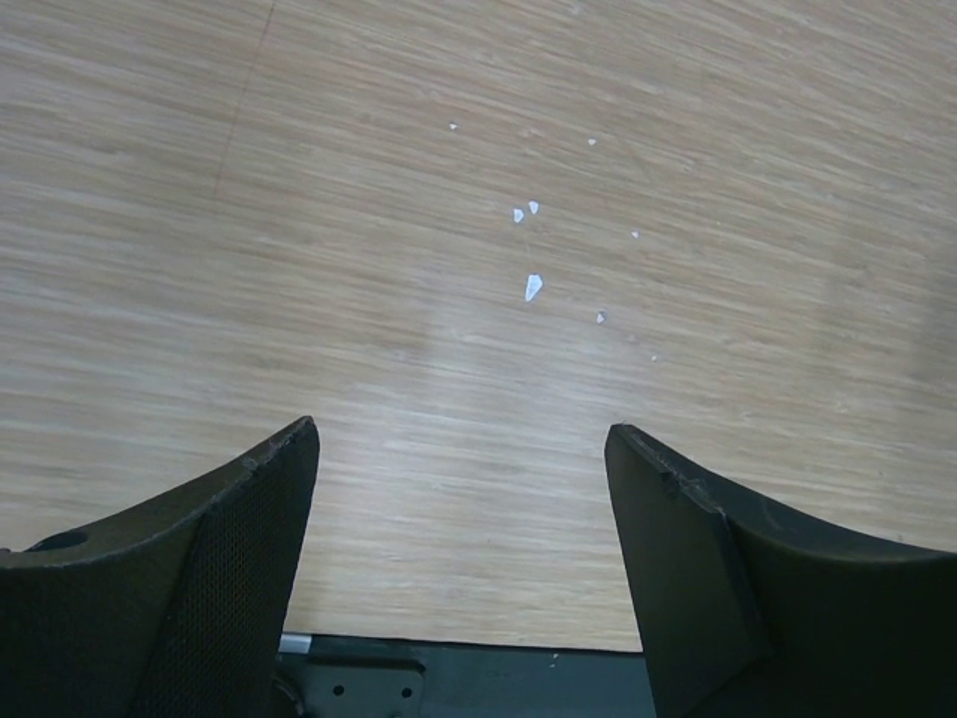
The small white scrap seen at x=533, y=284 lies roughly 205mm from the fingertips.
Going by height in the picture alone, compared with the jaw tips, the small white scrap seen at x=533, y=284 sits higher.
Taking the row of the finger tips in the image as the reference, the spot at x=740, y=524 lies below it.
